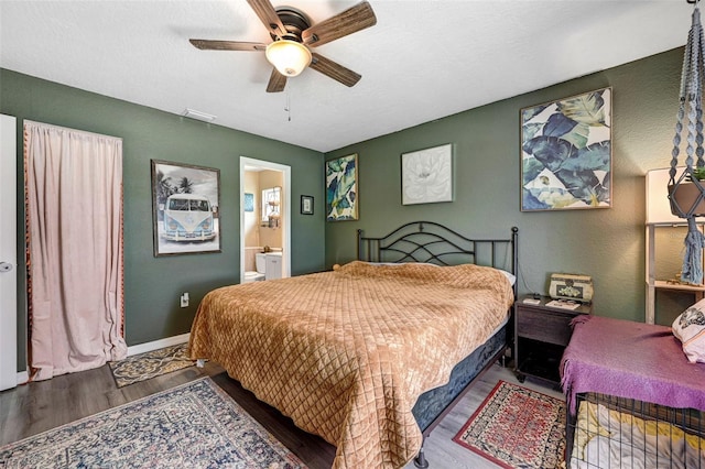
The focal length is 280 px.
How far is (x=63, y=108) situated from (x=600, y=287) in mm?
5004

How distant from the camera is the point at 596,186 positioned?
241cm

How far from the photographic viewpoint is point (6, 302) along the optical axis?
88.4 inches

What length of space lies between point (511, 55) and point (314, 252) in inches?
141

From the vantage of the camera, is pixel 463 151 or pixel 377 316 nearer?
pixel 377 316

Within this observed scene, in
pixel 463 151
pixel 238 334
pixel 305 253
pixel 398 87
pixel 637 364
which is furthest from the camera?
pixel 305 253

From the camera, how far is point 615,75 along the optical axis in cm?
235

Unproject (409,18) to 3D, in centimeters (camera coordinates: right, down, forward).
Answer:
(36, -138, 181)

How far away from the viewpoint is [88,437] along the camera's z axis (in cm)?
174

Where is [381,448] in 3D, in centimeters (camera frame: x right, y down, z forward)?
(13, 94, 125)

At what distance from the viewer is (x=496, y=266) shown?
3023mm

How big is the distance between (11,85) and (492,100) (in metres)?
4.34

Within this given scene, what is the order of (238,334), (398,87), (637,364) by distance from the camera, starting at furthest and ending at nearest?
(398,87)
(238,334)
(637,364)

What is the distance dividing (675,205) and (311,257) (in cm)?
403

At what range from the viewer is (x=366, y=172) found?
425 centimetres

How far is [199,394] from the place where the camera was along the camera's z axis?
219 centimetres

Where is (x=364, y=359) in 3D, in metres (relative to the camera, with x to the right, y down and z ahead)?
(0.05, 0.56, 1.28)

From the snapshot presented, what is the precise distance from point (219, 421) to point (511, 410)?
1980 mm

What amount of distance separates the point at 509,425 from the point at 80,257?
3739 mm

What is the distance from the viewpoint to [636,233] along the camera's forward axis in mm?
2258

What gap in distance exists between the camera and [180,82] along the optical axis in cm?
257

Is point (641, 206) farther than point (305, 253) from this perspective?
No
